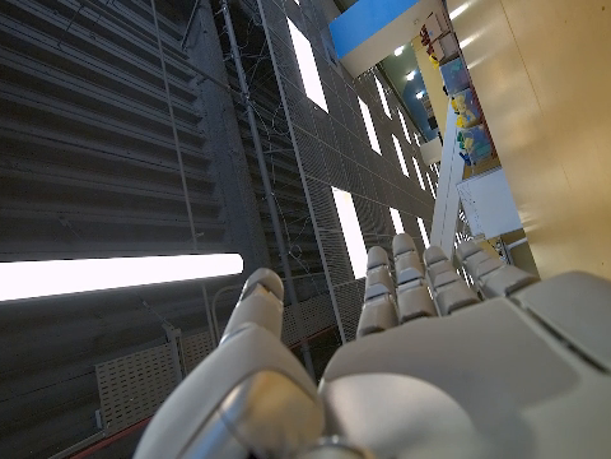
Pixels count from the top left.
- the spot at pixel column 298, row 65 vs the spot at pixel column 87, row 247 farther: The spot at pixel column 298, row 65
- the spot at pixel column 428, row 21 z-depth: 4.71 m
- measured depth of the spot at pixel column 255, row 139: 3.74 m
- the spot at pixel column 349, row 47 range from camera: 5.37 m
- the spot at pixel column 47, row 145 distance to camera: 2.57 m
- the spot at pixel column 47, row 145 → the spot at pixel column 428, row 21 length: 5.35 m
